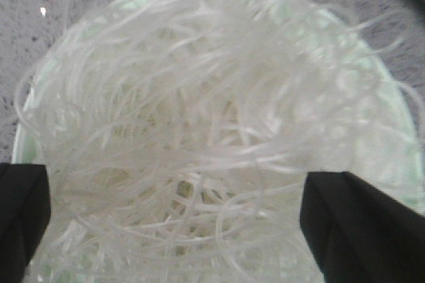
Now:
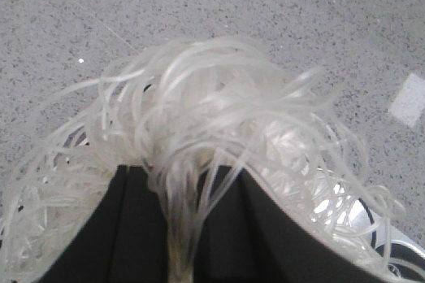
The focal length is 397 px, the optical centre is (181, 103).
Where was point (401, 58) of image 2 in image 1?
out of view
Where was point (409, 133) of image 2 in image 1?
out of view
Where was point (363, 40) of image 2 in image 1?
out of view
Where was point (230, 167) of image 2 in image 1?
moved
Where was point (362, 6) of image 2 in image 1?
out of view
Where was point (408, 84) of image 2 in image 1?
out of view
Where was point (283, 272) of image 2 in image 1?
on the gripper
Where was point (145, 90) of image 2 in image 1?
moved
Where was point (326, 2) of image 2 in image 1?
out of view
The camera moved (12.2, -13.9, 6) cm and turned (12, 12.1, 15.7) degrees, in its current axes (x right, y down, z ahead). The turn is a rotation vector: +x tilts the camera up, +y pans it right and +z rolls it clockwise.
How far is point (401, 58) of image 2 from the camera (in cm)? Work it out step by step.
Same point in image 1: out of view, so can't triangulate
Estimated depth ≈ 29.8 cm
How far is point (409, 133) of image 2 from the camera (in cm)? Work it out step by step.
Same point in image 1: out of view, so can't triangulate
Estimated depth ≈ 26.9 cm
